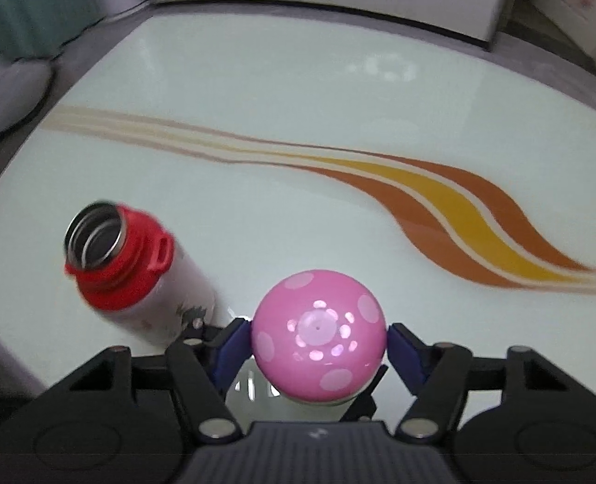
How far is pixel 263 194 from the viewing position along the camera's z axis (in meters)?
0.339

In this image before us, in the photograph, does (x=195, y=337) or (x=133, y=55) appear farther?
(x=133, y=55)

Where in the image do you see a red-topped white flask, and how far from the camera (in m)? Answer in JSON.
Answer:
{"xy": [131, 280], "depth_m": 0.174}

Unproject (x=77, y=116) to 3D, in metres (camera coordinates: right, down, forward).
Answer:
(-0.356, -0.204, 0.442)

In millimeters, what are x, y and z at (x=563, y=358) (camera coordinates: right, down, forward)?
(252, 109, 240)

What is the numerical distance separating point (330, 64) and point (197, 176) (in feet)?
0.800

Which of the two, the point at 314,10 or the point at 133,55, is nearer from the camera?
the point at 133,55

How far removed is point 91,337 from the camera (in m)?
0.286

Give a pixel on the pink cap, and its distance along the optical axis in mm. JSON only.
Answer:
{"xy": [319, 334], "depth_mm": 125}

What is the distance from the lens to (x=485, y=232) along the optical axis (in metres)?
0.304

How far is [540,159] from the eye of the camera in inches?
13.44

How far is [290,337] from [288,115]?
12.65 inches

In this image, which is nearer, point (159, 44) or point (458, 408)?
point (458, 408)

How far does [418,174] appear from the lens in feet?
1.110

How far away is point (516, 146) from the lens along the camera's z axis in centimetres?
35.2

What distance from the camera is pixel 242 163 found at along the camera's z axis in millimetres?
359

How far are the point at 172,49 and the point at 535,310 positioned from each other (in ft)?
2.085

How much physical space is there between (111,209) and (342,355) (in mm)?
148

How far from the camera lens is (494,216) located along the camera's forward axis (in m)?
0.311

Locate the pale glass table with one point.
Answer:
[363,100]
